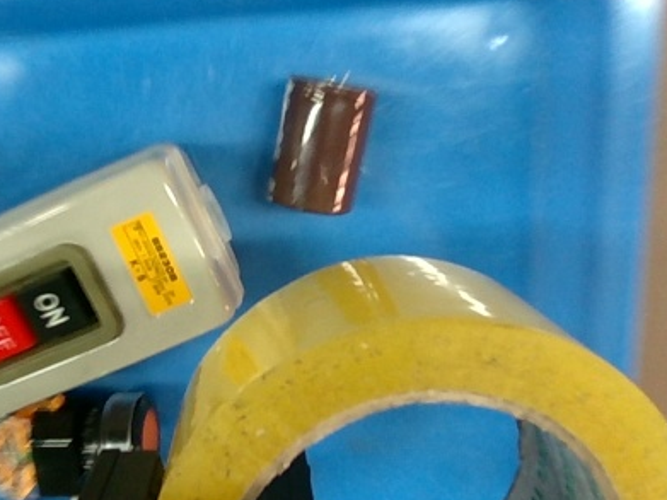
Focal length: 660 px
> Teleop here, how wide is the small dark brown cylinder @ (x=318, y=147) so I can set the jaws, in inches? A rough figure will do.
1 inch
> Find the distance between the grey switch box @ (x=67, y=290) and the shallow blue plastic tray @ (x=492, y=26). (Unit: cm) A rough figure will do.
Estimated: 17 centimetres.
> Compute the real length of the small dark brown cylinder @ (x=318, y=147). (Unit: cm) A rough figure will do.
Somewhere around 4 centimetres.
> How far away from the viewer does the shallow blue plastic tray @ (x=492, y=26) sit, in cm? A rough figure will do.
It's about 23 centimetres away.
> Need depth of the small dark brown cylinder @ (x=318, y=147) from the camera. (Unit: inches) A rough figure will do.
8 inches, roughly.
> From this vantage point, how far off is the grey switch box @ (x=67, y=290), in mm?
Depth: 200 millimetres.
